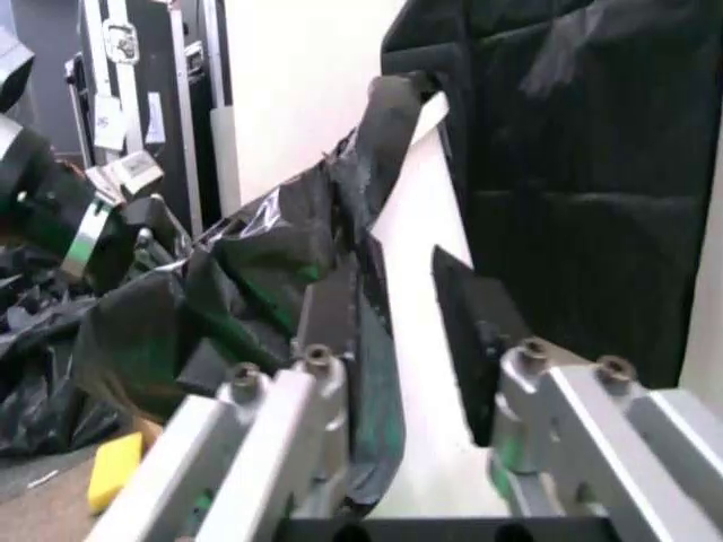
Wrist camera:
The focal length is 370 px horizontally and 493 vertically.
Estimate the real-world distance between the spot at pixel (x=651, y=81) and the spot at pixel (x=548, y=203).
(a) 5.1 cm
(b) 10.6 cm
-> b
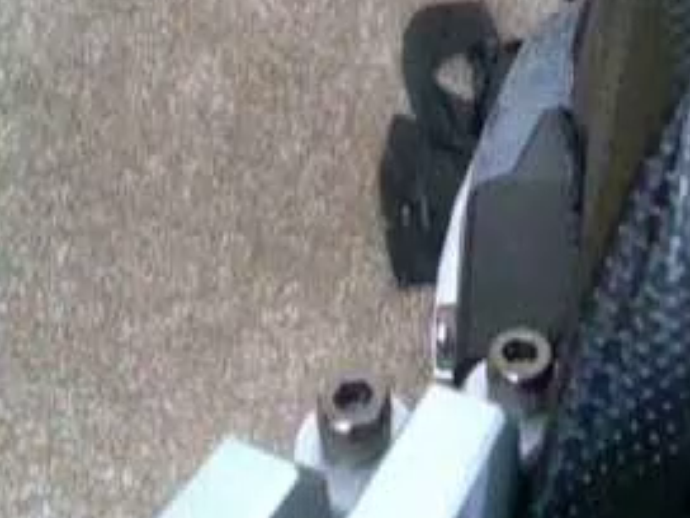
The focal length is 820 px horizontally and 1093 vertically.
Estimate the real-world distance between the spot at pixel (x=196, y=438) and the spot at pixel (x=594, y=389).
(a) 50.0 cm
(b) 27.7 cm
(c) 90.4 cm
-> b
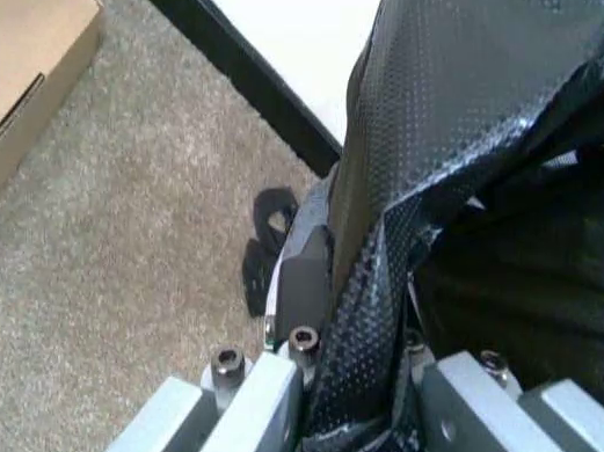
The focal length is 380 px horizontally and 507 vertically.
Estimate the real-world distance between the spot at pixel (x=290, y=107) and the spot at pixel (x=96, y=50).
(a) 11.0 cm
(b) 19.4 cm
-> b
